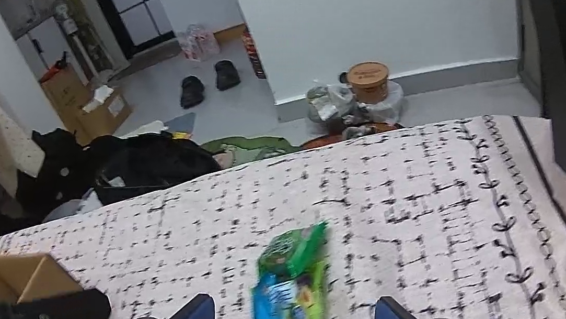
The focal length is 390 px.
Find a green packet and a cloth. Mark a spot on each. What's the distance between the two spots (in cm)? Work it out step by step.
Green packet: at (290, 251), depth ≈ 28.9 cm
Cloth: at (461, 220), depth ≈ 28.6 cm
Offset in the image plane ≈ 13.5 cm
Depth offset = 28.9 − 28.6 = 0.3 cm
Straight-line distance = √(offset in the image plane² + depth offset²) = √(13.5² + 0.3²) = 13.5 cm
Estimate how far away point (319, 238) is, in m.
0.297
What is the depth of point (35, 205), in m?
1.303
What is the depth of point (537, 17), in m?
0.217
